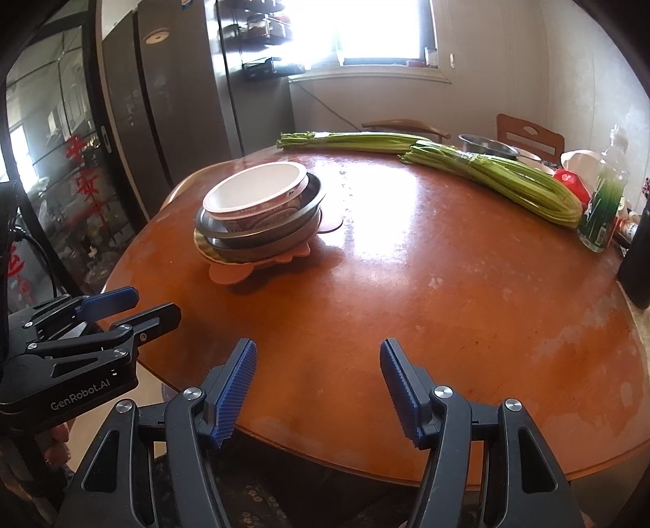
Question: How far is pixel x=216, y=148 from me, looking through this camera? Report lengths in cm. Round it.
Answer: 90 cm

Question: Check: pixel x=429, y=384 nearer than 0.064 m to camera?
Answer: no

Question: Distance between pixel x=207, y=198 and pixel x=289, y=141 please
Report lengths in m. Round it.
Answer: 0.49 m

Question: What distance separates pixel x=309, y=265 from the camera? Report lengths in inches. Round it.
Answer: 10 in

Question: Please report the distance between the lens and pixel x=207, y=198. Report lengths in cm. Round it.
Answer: 23 cm

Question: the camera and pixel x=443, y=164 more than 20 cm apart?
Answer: yes

